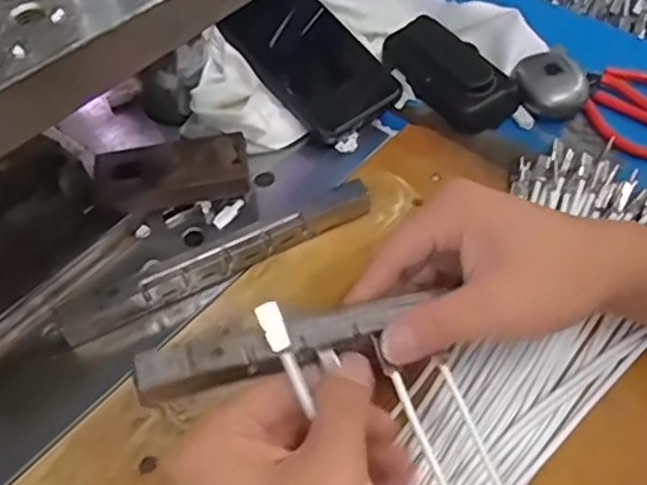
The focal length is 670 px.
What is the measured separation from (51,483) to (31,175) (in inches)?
6.30

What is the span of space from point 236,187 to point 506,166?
0.563ft

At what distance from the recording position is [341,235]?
39.3 cm

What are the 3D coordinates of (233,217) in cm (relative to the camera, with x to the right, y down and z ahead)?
(-5.4, -1.5, 41.0)

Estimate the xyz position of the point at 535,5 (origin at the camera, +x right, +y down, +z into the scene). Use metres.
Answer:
(0.174, -0.196, 0.531)

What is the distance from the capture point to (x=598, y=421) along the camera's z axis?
31.7 cm

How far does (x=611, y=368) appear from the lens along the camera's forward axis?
329 millimetres

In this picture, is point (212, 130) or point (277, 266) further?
point (212, 130)

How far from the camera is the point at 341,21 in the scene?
48.8 cm

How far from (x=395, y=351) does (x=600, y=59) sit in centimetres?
36.0

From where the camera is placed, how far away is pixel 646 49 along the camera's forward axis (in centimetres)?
48.9

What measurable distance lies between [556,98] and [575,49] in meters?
0.123

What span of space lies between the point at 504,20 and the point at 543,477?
322 millimetres

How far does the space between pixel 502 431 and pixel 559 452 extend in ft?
0.103

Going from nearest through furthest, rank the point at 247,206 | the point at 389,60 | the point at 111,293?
the point at 111,293, the point at 247,206, the point at 389,60

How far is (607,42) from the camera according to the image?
506 millimetres

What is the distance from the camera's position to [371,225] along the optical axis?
0.398 m

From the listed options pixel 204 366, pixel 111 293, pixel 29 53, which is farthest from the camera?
pixel 111 293

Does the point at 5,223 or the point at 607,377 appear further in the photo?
the point at 5,223

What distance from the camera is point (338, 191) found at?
389 millimetres

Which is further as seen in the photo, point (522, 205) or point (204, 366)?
point (522, 205)

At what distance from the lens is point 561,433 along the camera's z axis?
0.314 metres

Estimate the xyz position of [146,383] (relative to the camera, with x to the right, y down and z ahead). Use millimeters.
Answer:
(-68, 55, 267)
